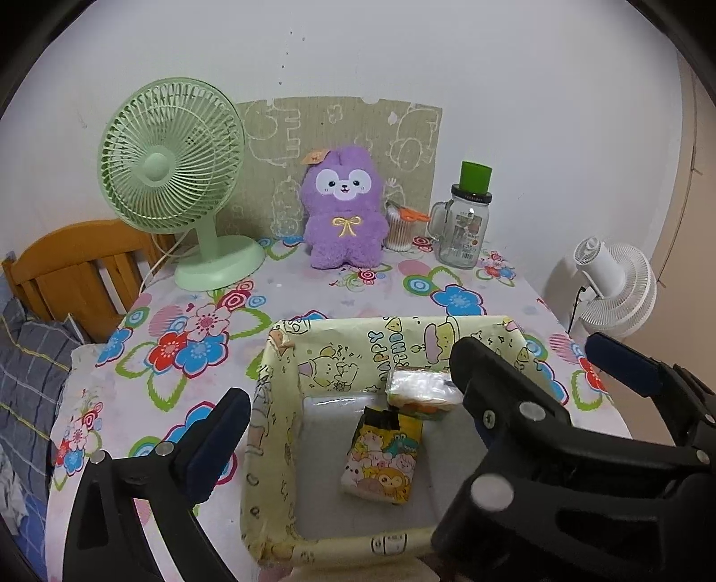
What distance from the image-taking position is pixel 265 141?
413mm

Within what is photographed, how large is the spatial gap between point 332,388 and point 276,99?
48.0cm

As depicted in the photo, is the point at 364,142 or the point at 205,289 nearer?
the point at 205,289

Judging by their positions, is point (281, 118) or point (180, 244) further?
point (180, 244)

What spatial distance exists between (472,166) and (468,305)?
0.22 metres

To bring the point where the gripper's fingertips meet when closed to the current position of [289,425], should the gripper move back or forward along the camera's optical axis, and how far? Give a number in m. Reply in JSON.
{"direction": "forward", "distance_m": 0.052}

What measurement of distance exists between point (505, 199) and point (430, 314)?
1.296 ft

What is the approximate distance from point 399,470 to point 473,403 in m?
0.14

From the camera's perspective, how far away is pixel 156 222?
275 millimetres

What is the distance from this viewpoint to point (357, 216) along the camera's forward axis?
409mm

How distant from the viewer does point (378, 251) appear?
0.44 metres

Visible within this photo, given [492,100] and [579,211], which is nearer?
[492,100]

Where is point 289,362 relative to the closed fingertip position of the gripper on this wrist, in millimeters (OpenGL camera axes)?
(-52, -2, -66)

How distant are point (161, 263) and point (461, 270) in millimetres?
602

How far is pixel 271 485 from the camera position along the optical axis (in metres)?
0.12

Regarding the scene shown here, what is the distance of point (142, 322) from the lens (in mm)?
316

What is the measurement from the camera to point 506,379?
6.5 cm

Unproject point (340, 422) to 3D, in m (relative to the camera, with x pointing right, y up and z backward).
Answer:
(-0.017, -0.095, -0.226)

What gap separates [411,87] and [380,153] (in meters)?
0.15

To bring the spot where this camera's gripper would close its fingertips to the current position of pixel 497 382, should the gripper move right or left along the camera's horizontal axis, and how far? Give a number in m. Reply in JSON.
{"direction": "right", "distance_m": 0.038}

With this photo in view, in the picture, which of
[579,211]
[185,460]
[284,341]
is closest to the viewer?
[185,460]

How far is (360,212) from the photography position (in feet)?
1.35

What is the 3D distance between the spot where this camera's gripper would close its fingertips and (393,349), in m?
0.09

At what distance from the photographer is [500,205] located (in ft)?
1.78

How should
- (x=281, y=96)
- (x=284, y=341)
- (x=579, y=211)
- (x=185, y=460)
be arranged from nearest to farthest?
(x=185, y=460), (x=284, y=341), (x=281, y=96), (x=579, y=211)

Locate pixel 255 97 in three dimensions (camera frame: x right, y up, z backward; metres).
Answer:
(-0.187, 0.383, -0.353)

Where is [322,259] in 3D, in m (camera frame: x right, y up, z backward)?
(-0.060, 0.084, -0.425)
